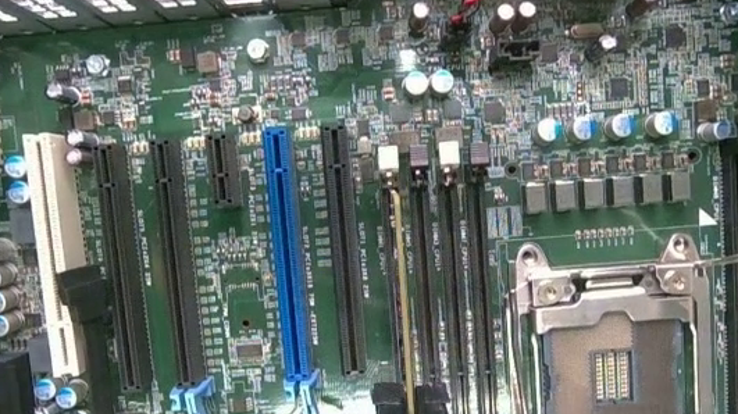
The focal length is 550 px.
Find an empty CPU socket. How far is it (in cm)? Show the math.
Pixel: (612, 373)
Endpoints: (530, 368), (712, 357)
Apparent span = sqrt((712 - 530)^2 + (368 - 357)^2) = 182 px
Physical span: about 6.9 cm
Distance = focal length * physical span / apparent span = 550 * 6.9 / 182 = 20.9 cm
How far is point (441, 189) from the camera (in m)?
0.199
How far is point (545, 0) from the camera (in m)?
0.197
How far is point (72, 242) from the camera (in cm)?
19.6
